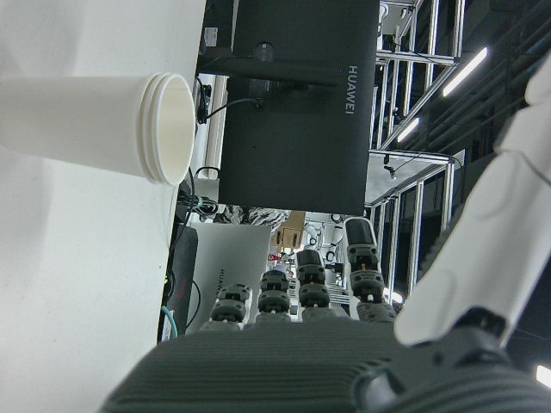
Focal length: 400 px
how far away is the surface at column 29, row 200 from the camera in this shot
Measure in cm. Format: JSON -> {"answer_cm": 30.6}
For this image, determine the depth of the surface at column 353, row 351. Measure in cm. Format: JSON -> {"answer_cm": 8.7}
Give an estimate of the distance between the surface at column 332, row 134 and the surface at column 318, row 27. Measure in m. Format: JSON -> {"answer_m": 0.245}
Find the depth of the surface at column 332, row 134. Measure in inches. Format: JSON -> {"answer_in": 33.1}
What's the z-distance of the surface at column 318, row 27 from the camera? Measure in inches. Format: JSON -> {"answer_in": 34.5}
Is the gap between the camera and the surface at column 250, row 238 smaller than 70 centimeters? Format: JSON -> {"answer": false}
